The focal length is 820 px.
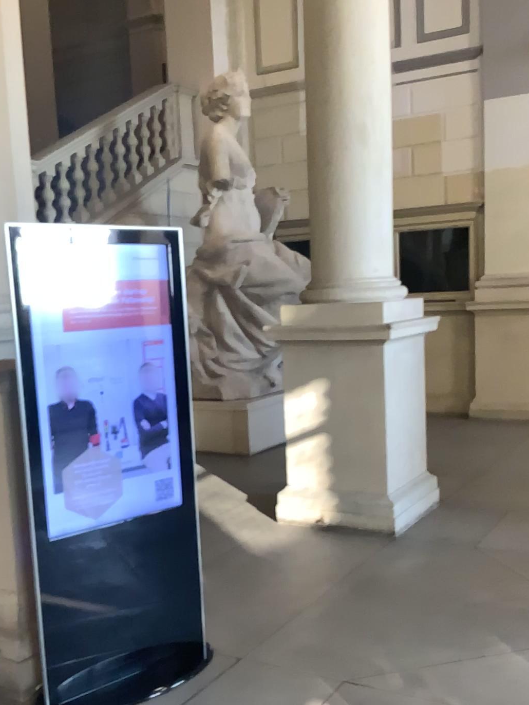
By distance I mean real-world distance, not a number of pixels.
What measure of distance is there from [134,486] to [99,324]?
0.67 metres

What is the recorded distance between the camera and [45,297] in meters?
3.12

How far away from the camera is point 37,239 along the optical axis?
3.16 meters

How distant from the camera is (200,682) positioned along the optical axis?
10.6ft

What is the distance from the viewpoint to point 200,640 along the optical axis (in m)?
3.42

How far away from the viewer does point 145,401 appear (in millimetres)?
3354

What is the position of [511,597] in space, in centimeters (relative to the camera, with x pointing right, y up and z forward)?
(120, -119, 393)

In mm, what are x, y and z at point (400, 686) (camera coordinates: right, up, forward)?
(520, -1279, 3100)

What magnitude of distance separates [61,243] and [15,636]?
5.16 feet

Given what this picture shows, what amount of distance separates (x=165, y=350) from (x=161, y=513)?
2.19 ft

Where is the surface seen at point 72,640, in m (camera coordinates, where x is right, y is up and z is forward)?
(-0.73, -1.09, 3.09)

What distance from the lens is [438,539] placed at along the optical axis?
4883 mm

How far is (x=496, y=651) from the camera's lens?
3.36m

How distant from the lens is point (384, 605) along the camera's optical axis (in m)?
3.93

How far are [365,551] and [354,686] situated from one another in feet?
5.54

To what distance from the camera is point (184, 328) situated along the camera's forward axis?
4.22m
